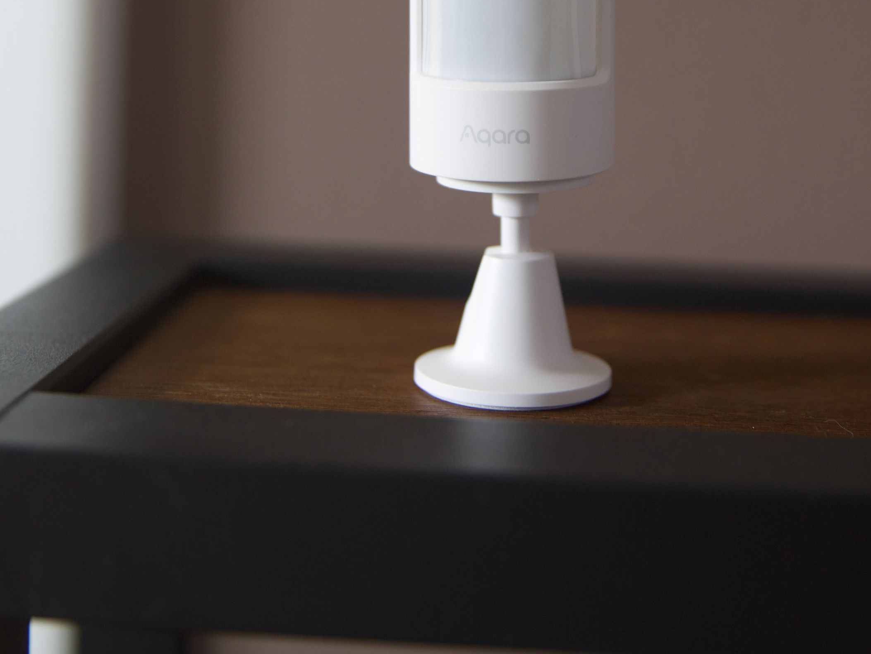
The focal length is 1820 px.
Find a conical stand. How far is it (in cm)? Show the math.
Pixel: (513, 332)
Endpoints: (511, 408), (519, 195)
Apparent size = √((519 - 511)² + (408 - 195)²) = 213 px
Actual size ≈ 3.4 cm
Depth = focal length × actual size / apparent size = 1820 × 3.4 / 213 = 29.1 cm
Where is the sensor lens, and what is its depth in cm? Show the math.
Pixel: (510, 12)
Endpoints: (423, 12), (596, 12)
Apparent size = 596 - 423 = 173 px
Actual size ≈ 2.7 cm
Depth = focal length × actual size / apparent size = 1820 × 2.7 / 173 = 28.4 cm
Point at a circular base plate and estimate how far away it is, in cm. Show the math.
Pixel: (513, 385)
Endpoints: (414, 379), (608, 385)
Apparent size = √((608 - 414)² + (385 - 379)²) = 194 px
Actual size ≈ 3.1 cm
Depth = focal length × actual size / apparent size = 1820 × 3.1 / 194 = 29.1 cm
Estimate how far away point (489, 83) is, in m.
0.286
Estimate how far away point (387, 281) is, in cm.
36.6
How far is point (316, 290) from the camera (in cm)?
36.8
